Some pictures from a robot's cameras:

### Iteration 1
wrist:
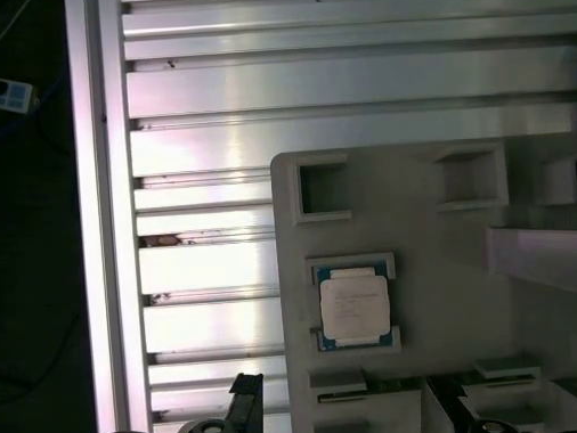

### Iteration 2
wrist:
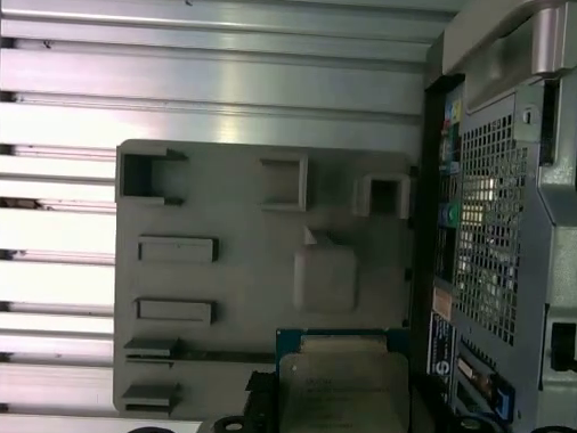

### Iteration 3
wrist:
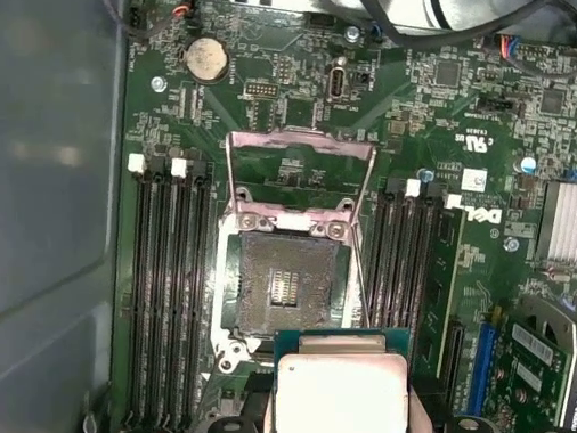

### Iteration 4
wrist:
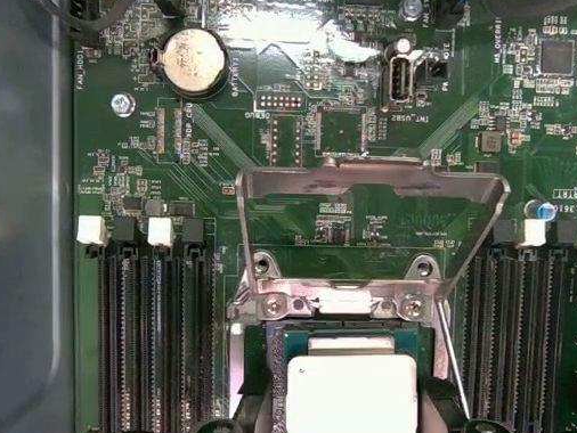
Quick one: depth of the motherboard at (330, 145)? From the lens, the motherboard at (330, 145) is about 154mm away.
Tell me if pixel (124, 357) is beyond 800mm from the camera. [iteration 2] no
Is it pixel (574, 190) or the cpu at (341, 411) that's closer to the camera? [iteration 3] Checking pixel (574, 190) against the cpu at (341, 411), the one with less depth is the cpu at (341, 411).
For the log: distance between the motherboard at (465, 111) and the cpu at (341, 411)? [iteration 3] The motherboard at (465, 111) and the cpu at (341, 411) are 168mm apart.
